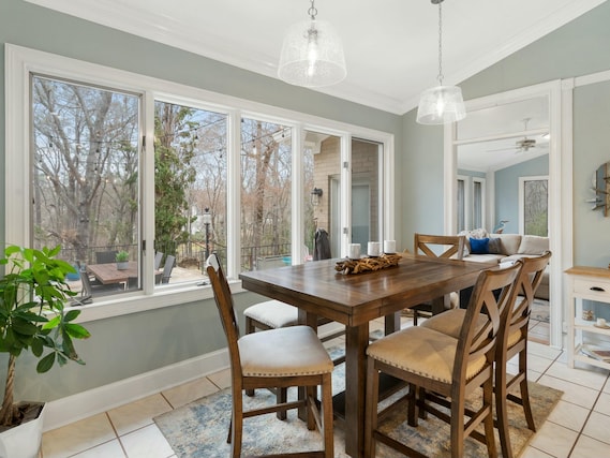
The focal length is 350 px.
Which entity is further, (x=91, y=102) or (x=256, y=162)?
(x=256, y=162)

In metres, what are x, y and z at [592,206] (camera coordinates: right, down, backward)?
(2.53, -0.20, -3.09)

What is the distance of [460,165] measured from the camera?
8.07 m

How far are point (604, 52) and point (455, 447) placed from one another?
3473 millimetres

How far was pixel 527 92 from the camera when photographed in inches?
134

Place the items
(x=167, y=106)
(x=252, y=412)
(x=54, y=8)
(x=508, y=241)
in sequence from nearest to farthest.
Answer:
(x=252, y=412) → (x=54, y=8) → (x=167, y=106) → (x=508, y=241)

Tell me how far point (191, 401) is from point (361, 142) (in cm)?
321

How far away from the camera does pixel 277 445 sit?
193 cm

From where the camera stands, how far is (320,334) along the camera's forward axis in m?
3.57

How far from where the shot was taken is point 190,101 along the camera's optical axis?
2.68 m

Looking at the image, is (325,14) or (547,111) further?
(547,111)

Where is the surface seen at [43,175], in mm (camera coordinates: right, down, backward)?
(-1632, -335, -2135)

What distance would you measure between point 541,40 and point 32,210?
4.43 meters

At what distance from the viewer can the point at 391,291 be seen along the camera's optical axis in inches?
65.2

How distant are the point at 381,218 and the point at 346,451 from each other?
2.98 metres

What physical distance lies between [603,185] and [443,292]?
2.22 m

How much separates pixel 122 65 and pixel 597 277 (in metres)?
3.84

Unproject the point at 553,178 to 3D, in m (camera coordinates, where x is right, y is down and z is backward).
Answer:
(2.31, -0.47, -3.26)

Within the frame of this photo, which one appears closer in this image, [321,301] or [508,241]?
[321,301]

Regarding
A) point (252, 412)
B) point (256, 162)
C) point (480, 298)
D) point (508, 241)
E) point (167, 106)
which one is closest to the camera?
point (480, 298)

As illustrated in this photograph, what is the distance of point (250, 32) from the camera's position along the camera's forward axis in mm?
2734

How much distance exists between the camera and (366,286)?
1.78 metres

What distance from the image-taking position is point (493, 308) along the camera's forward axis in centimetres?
152
